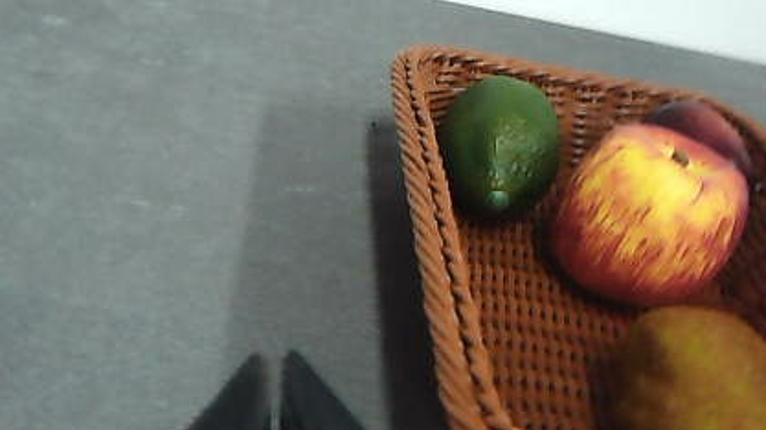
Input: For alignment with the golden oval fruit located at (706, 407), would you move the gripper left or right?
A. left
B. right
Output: B.
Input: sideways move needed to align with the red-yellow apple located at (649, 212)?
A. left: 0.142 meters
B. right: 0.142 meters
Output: B.
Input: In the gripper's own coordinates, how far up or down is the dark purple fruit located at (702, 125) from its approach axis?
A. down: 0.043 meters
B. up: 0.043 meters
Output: A.
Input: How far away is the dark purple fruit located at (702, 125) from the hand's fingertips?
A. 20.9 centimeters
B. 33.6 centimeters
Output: B.
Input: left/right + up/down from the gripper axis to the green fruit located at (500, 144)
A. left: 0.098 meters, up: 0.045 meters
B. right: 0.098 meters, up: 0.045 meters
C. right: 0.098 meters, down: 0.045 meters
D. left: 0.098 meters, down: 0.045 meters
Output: C.
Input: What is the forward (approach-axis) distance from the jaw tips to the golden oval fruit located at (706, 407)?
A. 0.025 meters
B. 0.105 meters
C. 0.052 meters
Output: B.
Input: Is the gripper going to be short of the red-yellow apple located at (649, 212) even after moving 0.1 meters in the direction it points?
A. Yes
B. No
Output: A.
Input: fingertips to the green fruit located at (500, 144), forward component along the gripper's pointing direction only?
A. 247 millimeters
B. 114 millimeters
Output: A.
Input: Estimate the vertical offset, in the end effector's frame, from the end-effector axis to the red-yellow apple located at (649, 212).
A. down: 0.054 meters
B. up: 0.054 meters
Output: A.
